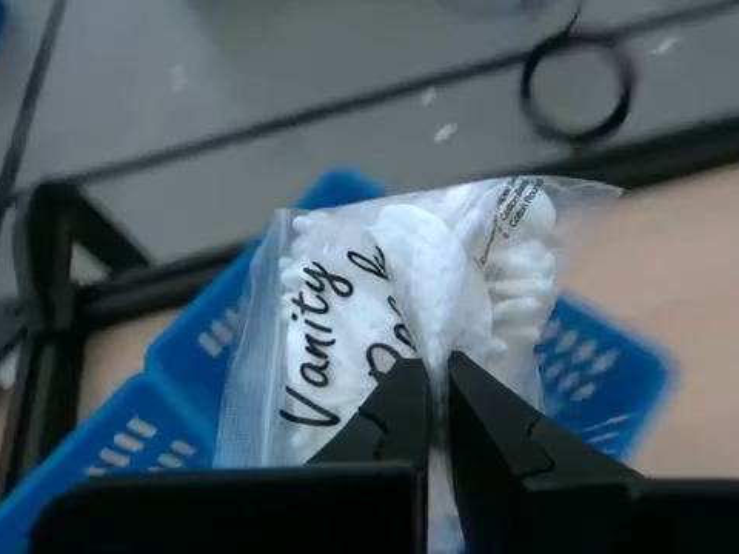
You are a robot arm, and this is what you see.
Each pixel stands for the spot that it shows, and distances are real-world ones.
distance from point (136, 467) to point (484, 322) is roughly 15.8 cm
The range offset of point (136, 467) beyond point (484, 322) is 8.0 cm.
Comparing how far point (728, 273) and point (183, 166) are from the camera, the farther is point (183, 166).
By my estimate, point (732, 223) is 23.4 cm from the camera.
The camera is separated from point (122, 77) by 187.2 cm.
From the viewpoint of this photo, point (162, 271) is 26.3 cm away.
